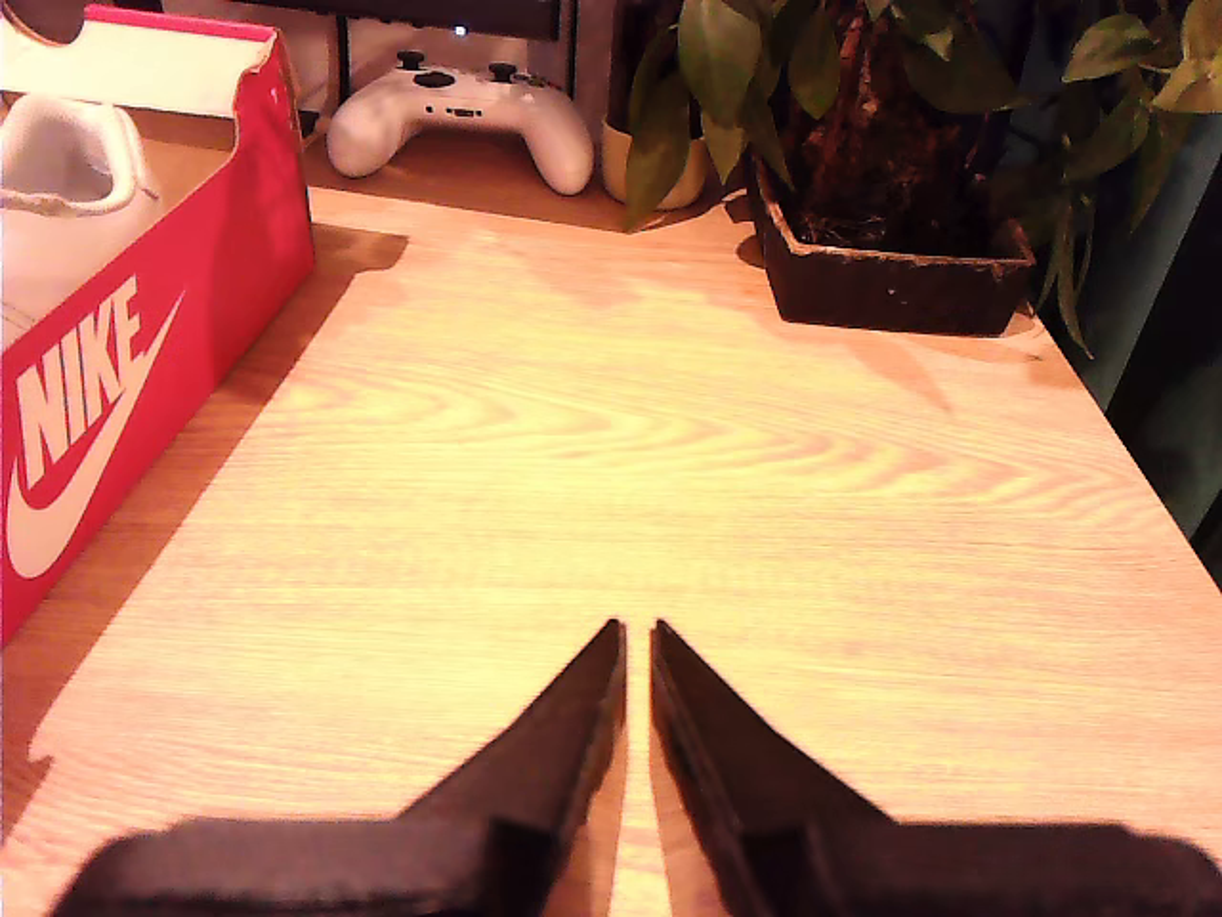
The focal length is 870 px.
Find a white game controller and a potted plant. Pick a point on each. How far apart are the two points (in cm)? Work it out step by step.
White game controller: pixel (459, 106), depth ≈ 52.5 cm
Potted plant: pixel (900, 266), depth ≈ 40.8 cm
Gap in the image plane ≈ 25.9 cm
Depth gap = 52.5 - 40.8 = 11.7 cm
Straight-line distance = sqrt(gap in the image plane^2 + depth gap^2) = sqrt(25.9^2 + 11.7^2) = 28.4 cm
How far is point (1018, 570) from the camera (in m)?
0.310
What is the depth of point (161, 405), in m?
0.314
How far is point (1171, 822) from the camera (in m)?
0.238
